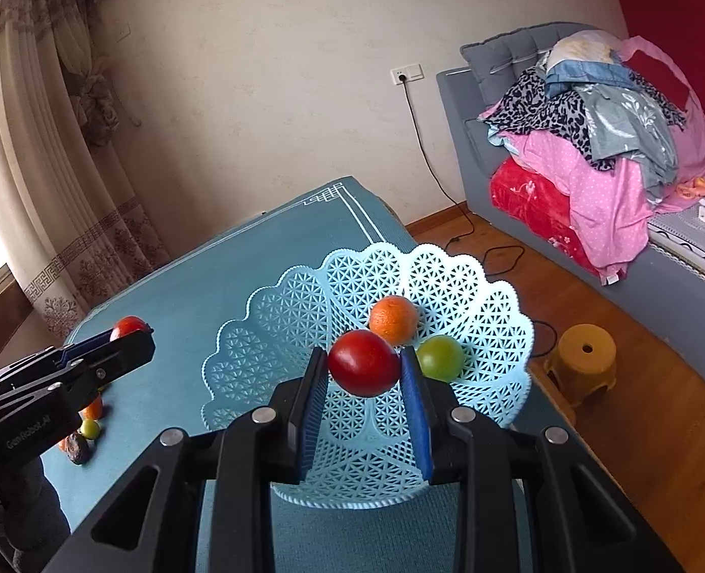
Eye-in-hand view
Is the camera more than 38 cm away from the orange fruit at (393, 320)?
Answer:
nope
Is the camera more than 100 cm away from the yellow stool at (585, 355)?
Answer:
nope
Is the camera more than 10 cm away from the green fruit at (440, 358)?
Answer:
yep
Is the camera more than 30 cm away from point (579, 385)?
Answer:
yep
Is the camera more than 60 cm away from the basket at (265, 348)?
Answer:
nope
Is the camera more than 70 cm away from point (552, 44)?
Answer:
yep
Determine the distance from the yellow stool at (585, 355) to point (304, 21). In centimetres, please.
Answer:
179.9 cm
